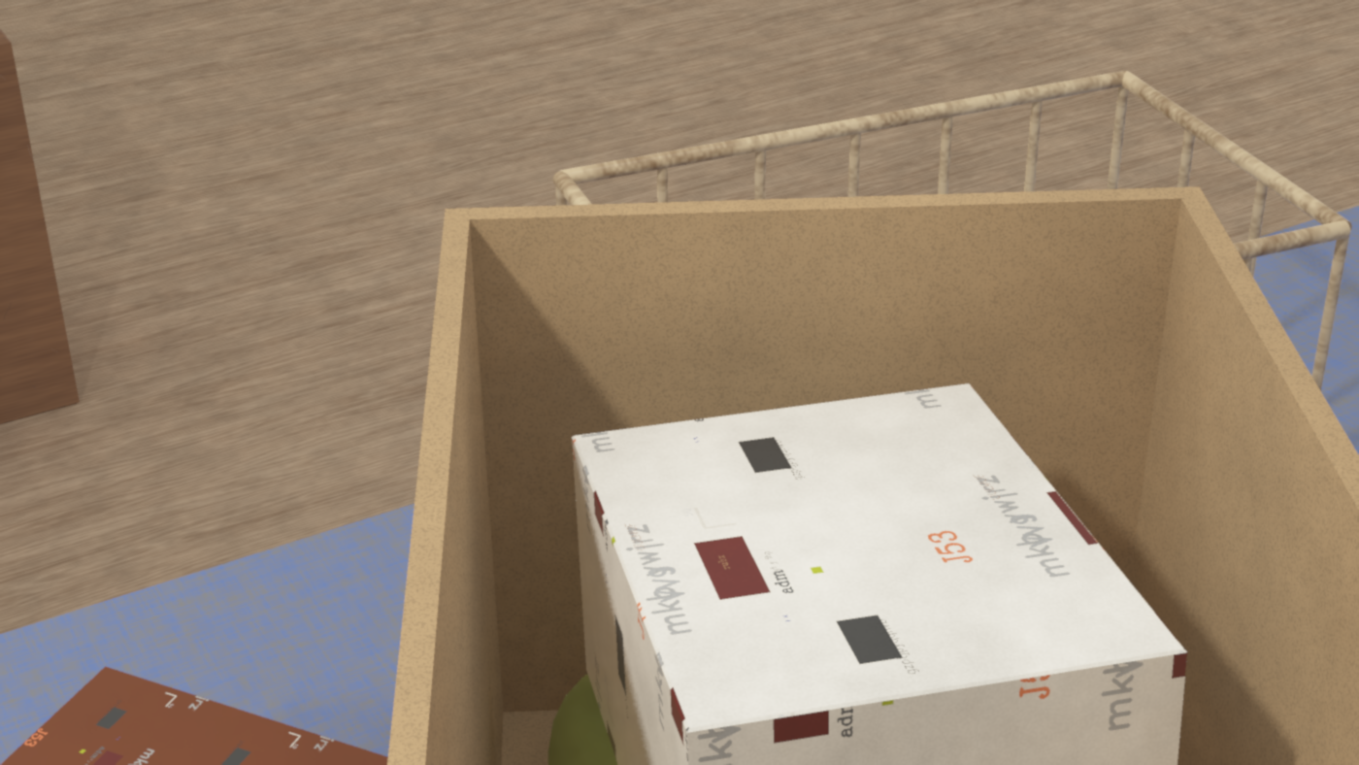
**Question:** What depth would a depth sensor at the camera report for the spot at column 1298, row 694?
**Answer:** 23.7in

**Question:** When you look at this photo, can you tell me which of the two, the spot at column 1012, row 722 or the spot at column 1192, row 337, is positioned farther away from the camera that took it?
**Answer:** the spot at column 1192, row 337

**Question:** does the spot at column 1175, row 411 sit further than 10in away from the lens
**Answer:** yes

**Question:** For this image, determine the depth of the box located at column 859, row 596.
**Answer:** 22.9in

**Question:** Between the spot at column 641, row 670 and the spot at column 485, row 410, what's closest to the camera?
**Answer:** the spot at column 641, row 670

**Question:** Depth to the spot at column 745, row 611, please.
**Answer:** 22.7in

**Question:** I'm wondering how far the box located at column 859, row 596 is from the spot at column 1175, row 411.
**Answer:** 7.6in

